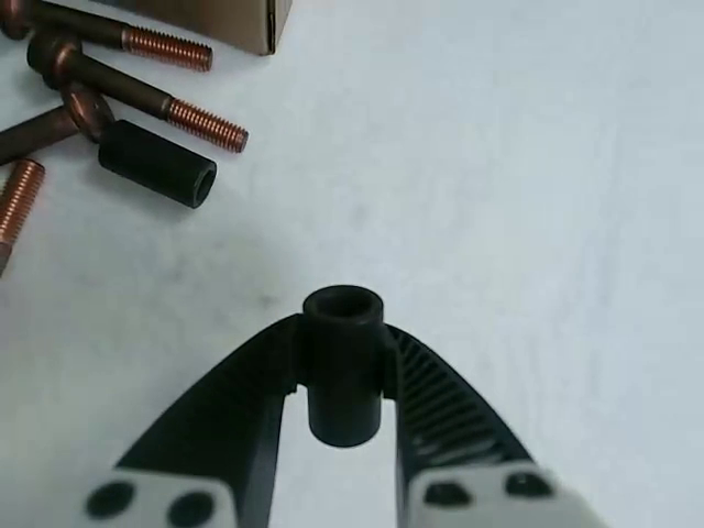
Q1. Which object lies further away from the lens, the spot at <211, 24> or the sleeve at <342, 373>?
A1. spot at <211, 24>

